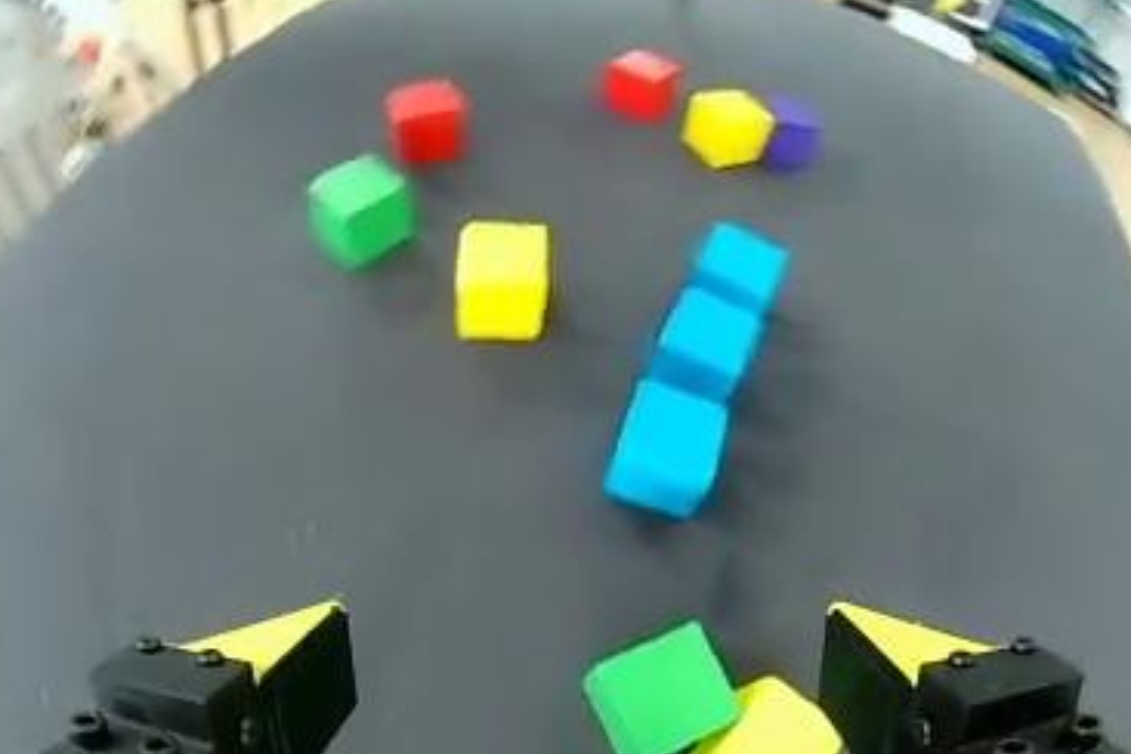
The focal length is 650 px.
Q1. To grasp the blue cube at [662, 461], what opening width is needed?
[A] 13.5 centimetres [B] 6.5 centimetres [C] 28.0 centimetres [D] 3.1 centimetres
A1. D

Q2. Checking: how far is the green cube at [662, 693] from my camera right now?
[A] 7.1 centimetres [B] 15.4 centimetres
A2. B

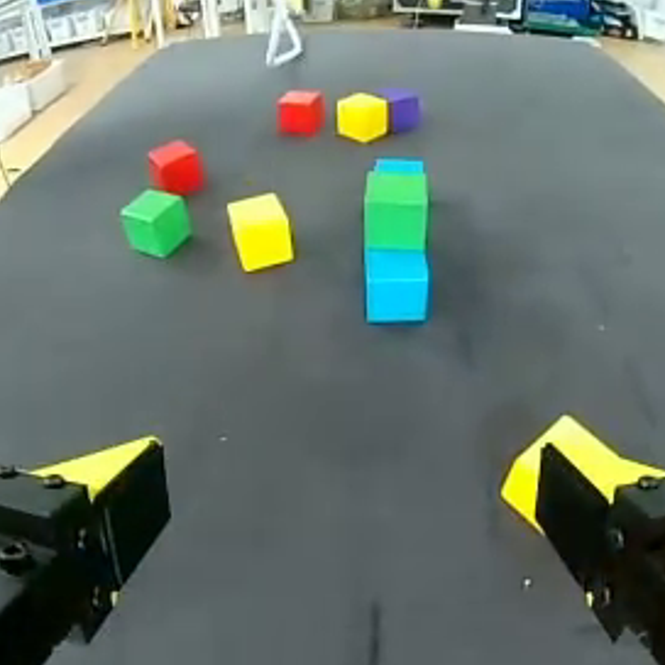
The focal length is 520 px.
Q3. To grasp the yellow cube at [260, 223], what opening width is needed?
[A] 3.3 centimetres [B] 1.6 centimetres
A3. A

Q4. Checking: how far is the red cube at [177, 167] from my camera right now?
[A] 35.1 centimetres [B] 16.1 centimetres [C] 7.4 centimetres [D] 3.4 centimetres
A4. A

